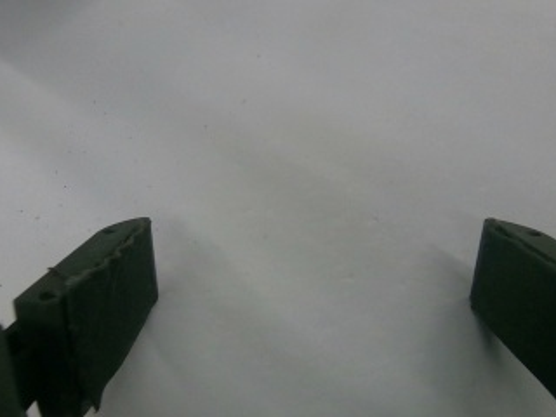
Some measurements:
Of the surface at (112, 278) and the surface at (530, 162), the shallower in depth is the surface at (112, 278).
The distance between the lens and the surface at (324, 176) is 121mm.
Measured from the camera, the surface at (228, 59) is 145mm away.
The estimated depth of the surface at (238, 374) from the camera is 95mm.
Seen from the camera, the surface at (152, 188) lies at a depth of 119mm.
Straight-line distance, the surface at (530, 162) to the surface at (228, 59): 113mm.
